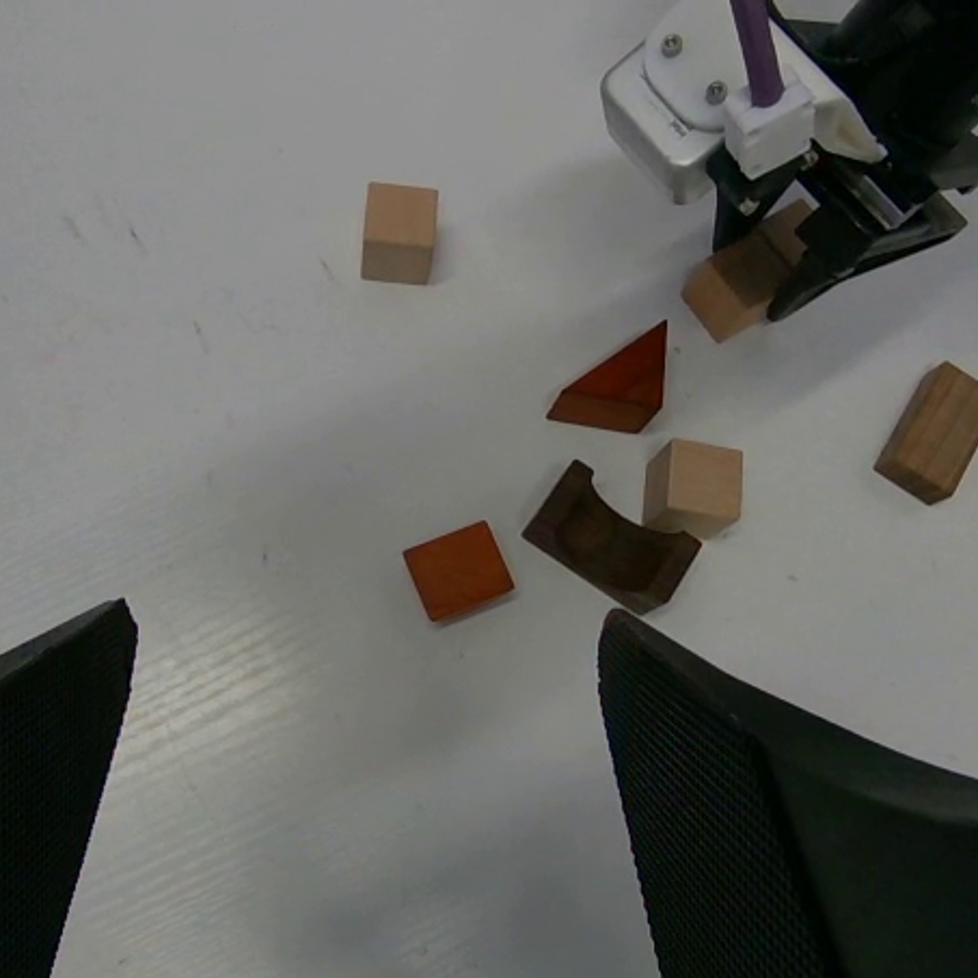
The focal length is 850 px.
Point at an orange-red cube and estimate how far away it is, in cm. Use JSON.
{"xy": [458, 571], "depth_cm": 32.8}
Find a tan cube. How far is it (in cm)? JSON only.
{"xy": [691, 482], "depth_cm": 33.3}
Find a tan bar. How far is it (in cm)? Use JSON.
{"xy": [938, 428], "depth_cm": 36.6}
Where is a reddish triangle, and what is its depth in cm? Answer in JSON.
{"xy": [618, 385], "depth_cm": 34.3}
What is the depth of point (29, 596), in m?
0.330
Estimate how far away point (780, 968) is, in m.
0.077
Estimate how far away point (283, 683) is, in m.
0.328
